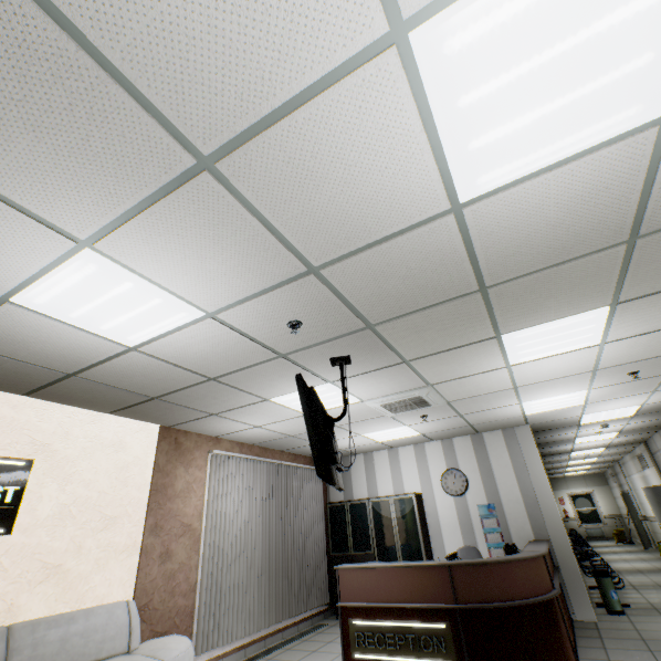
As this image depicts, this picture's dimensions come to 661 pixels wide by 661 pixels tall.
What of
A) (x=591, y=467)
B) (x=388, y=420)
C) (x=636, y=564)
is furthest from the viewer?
(x=591, y=467)

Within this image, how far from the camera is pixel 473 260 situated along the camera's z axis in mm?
2567

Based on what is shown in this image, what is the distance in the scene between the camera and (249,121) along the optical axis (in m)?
1.57

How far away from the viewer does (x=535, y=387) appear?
529 cm

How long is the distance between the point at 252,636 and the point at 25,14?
7608 millimetres

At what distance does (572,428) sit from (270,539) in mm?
7140

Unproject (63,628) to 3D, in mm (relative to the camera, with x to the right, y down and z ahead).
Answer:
(-2766, 3084, 3634)

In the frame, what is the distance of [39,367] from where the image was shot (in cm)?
349

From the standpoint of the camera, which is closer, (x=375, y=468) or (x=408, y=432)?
(x=408, y=432)

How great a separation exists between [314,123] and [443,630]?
539 centimetres

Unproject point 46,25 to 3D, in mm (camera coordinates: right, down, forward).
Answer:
(-988, -1060, 1228)

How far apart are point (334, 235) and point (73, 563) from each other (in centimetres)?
479

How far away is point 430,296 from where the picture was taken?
2.92 meters

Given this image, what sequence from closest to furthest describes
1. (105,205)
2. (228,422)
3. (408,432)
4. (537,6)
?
(537,6), (105,205), (228,422), (408,432)

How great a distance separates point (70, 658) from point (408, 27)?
5758 millimetres

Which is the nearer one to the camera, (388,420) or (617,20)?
(617,20)

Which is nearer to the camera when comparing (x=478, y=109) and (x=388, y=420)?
(x=478, y=109)

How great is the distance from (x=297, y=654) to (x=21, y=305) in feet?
20.5

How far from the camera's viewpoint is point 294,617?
267 inches

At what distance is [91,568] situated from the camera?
4179 mm

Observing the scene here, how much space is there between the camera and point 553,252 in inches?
100

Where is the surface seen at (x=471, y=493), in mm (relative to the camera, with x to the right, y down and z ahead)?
(3007, 3484, 7568)

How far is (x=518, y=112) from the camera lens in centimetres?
163
